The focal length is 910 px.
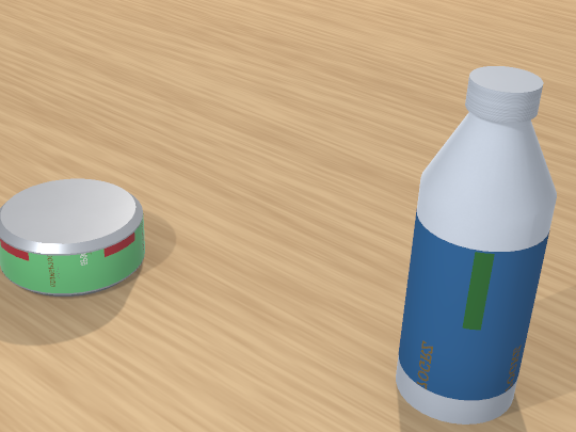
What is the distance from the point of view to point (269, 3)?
1.01m

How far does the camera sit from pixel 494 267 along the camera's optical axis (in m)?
0.39

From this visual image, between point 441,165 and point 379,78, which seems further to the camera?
point 379,78

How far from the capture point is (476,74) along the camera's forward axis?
0.38 metres

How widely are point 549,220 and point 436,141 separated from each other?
1.060 feet

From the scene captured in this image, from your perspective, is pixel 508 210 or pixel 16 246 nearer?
pixel 508 210

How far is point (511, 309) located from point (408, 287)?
50 millimetres

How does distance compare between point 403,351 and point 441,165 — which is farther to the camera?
point 403,351

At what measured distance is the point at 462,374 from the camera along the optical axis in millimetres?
417

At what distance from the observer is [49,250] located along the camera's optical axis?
492mm

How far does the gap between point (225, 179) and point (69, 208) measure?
0.467 ft

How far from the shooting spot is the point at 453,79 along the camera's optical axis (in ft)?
2.71

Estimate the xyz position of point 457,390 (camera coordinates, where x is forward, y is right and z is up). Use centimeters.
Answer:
(42.2, 7.9, -8.2)

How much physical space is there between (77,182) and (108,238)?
68 millimetres

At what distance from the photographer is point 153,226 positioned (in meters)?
0.58

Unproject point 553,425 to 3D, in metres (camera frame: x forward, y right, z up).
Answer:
(0.434, 0.127, -0.100)

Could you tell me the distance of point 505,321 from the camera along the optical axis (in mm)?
404
